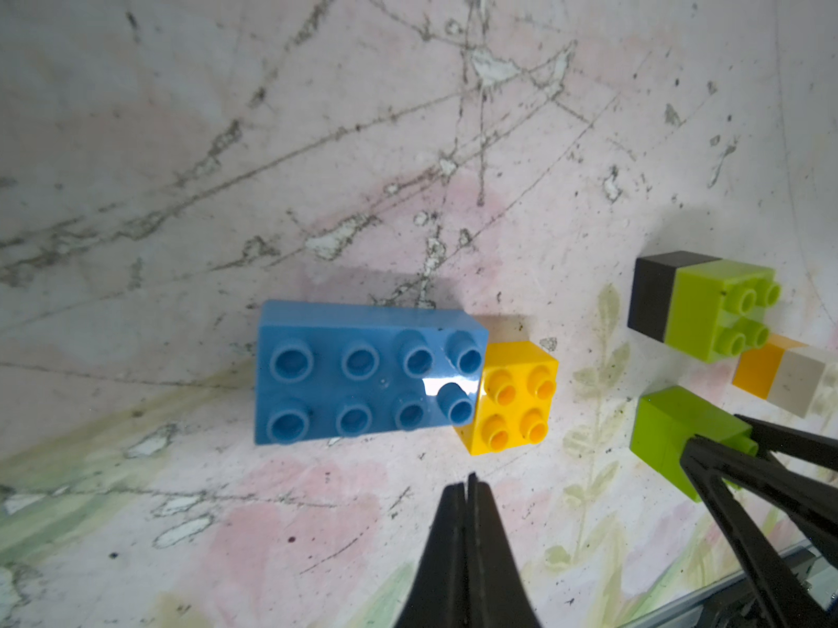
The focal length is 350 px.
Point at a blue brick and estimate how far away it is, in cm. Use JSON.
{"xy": [359, 369], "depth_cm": 9.3}
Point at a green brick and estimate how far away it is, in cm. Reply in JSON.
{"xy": [676, 415], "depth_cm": 17.1}
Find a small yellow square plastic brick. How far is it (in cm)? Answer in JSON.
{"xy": [509, 424], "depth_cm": 12.3}
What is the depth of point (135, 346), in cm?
8.9
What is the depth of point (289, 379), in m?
0.083
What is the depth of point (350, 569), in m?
0.136
